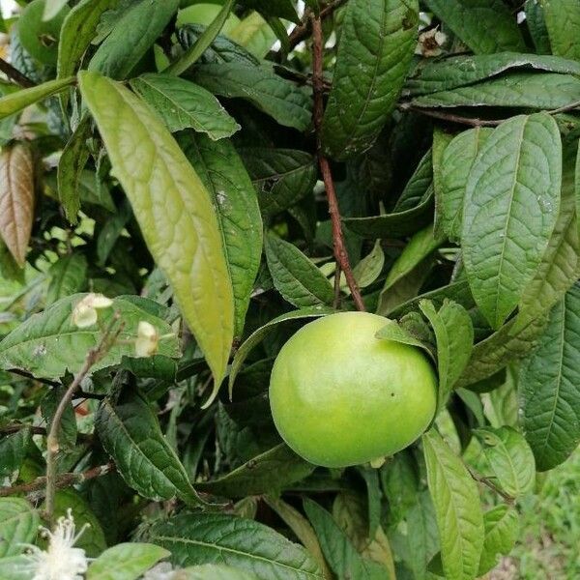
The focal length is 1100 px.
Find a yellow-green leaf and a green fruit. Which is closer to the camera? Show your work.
Yellow-green leaf: pixel (169, 211), depth ≈ 39.3 cm
Green fruit: pixel (351, 391), depth ≈ 45.1 cm
Compare the depths: 39.3 < 45.1
Closer: yellow-green leaf
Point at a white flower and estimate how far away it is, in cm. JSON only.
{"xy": [89, 309], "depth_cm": 42.2}
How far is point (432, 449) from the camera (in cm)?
51.6
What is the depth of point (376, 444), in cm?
46.1
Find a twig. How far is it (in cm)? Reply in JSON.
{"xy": [327, 167], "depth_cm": 55.9}
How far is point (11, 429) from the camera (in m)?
0.513
